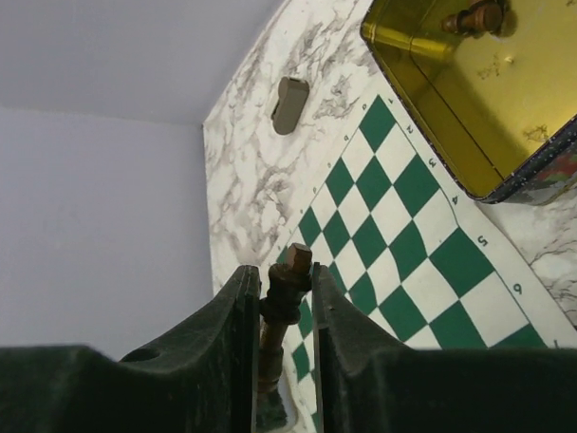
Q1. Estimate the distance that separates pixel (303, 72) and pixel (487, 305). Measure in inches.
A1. 13.2 inches

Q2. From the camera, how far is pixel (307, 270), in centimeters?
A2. 14.4 centimeters

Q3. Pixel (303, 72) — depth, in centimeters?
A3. 48.5 centimeters

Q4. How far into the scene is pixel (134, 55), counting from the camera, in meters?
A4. 0.634 meters

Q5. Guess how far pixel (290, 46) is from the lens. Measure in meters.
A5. 0.511 meters

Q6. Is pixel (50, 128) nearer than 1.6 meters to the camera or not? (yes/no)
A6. Yes

